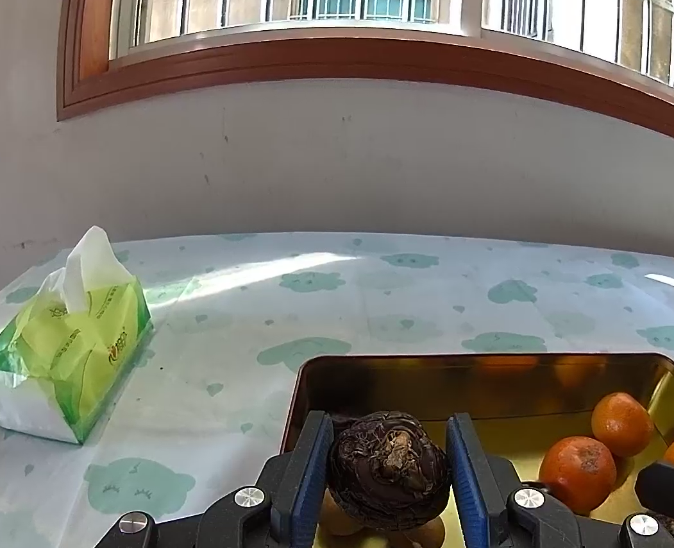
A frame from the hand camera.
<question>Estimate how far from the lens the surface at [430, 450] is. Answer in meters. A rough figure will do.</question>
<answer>around 0.10m</answer>
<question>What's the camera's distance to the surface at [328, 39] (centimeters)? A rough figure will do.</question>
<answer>around 53cm</answer>
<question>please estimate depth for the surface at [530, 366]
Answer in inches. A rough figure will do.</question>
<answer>around 8in</answer>
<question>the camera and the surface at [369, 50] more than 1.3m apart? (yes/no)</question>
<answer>no</answer>
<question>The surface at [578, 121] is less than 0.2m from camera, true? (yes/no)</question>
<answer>no</answer>
